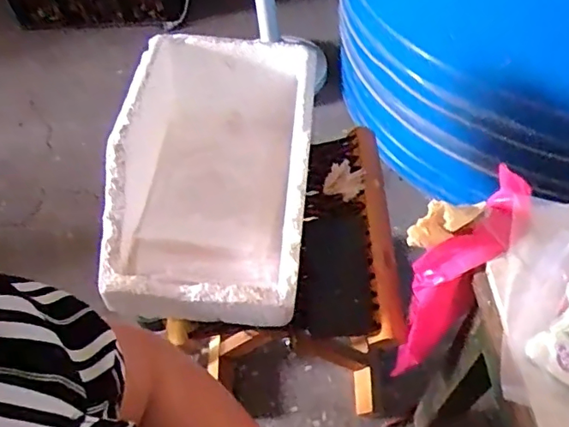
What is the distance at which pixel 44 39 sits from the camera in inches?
61.79

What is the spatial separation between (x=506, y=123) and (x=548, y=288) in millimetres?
469

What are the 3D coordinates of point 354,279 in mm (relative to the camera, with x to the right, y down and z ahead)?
(86, 81, 658)

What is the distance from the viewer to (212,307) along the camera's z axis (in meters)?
0.588

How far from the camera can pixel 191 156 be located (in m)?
0.763

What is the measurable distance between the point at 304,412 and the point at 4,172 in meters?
0.951

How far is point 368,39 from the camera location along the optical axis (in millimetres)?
1066

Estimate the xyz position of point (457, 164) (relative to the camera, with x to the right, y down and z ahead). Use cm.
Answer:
(33.2, -9.5, 102.8)

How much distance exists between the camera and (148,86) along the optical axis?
64.8 cm

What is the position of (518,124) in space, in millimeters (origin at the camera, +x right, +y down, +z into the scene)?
(369, -140, 846)

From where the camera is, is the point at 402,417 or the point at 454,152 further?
the point at 454,152

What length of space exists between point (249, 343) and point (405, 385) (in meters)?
0.261

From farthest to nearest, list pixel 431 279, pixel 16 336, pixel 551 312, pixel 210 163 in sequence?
1. pixel 210 163
2. pixel 431 279
3. pixel 551 312
4. pixel 16 336

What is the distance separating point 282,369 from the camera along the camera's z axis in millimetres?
892

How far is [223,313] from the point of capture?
0.594 meters

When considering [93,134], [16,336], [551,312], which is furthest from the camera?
[93,134]

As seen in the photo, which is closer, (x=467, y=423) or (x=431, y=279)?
(x=431, y=279)

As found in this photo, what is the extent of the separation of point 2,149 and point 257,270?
3.241ft

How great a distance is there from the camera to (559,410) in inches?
15.86

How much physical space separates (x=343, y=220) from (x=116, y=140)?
30.3cm

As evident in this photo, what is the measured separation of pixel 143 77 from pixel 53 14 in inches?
42.13

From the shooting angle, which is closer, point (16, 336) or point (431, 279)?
point (16, 336)

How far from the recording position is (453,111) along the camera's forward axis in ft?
3.030
